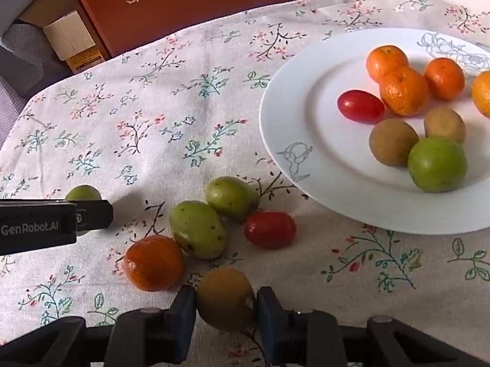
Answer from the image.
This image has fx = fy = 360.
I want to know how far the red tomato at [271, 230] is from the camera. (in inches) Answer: It's roughly 7.2 inches from the lens.
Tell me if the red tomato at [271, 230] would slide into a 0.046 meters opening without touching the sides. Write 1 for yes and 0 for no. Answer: 1
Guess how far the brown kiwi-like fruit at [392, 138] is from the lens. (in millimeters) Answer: Approximately 179 millimeters.
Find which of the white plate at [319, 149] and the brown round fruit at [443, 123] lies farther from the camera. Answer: That's the white plate.
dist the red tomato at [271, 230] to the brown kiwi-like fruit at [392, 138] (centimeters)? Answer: Around 8.4 centimeters.
